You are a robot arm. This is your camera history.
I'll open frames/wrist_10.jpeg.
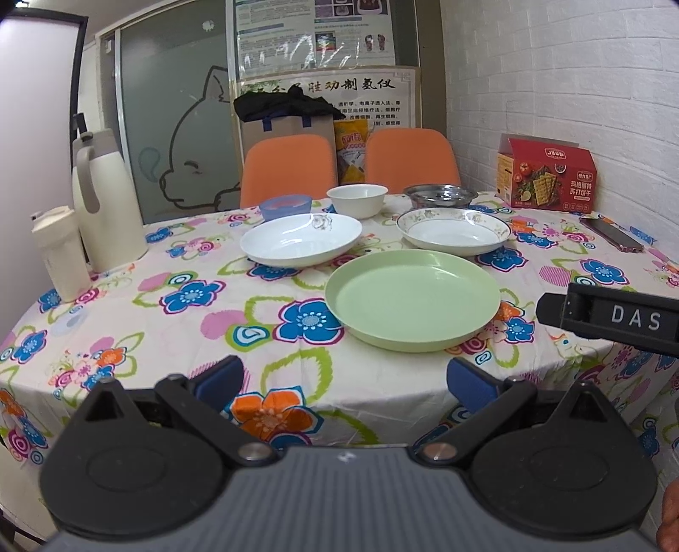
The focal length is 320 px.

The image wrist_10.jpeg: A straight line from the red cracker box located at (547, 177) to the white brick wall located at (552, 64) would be forty centimetres long.
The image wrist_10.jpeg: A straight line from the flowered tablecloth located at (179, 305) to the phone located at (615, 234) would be seventy-six centimetres long.
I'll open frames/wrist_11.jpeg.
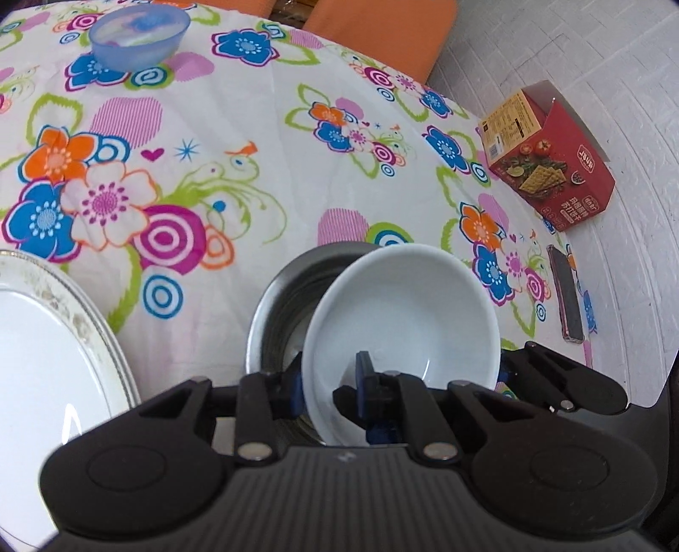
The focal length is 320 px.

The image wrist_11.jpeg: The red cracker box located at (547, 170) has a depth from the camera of thirty-nine centimetres.
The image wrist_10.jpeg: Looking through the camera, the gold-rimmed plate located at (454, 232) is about fifty centimetres away.
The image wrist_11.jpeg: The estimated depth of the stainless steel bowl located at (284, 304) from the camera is sixteen centimetres.
